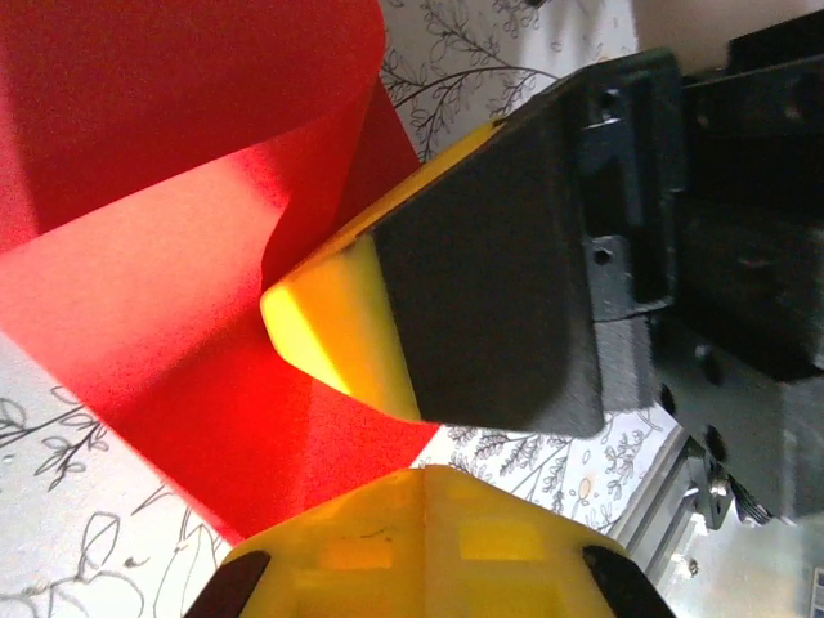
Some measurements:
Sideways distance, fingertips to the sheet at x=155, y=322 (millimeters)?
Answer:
52 left
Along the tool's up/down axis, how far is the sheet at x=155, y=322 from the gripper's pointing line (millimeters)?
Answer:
28 up
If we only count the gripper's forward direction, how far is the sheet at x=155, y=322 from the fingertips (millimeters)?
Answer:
16
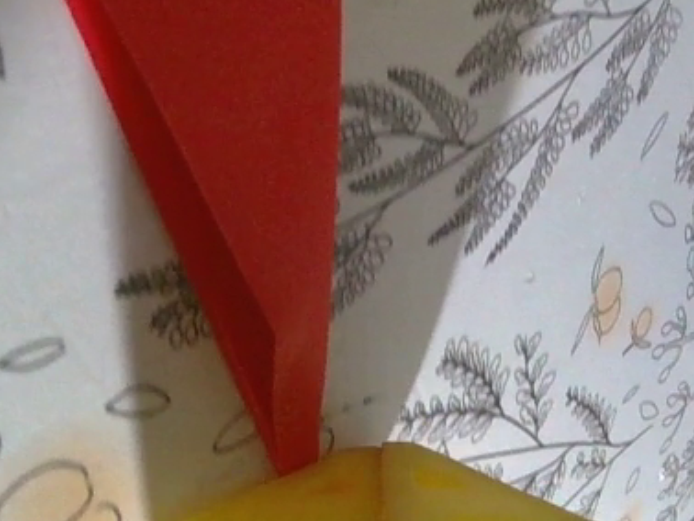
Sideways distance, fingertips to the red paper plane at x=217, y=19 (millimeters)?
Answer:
15 left
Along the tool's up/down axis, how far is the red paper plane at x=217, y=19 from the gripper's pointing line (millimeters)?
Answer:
60 up
